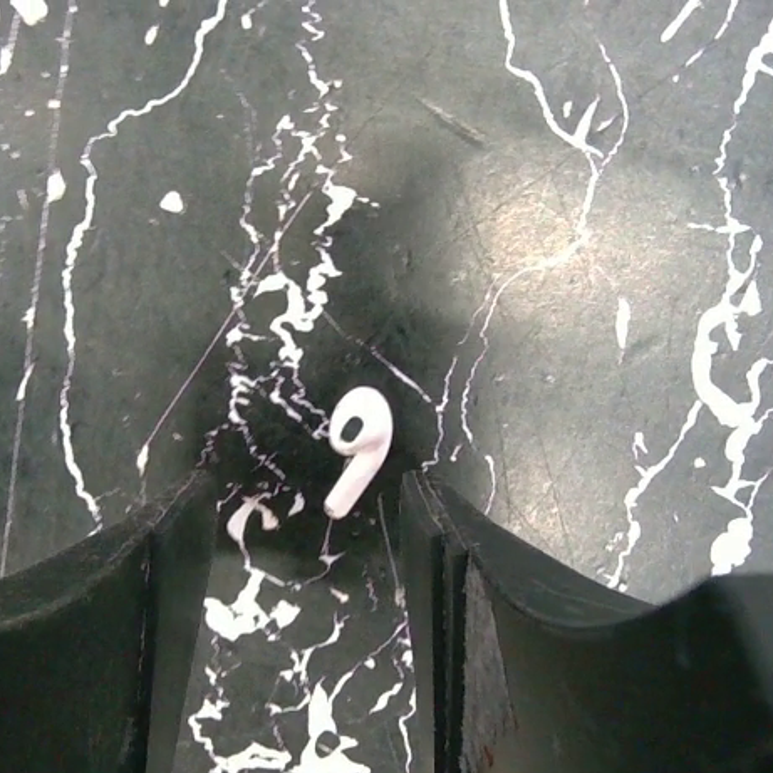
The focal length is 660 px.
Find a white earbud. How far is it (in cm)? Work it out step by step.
Pixel: (366, 448)
Edges: (356, 500), (363, 388)
Apparent size = √((363 − 356)² + (500 − 388)²) = 112 px
True size ≈ 2.7 cm
Depth = focal length × true size / apparent size = 660 × 2.7 / 112 = 15.9 cm
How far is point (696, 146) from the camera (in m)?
0.134
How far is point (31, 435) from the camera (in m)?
0.163
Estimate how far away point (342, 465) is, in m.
0.158
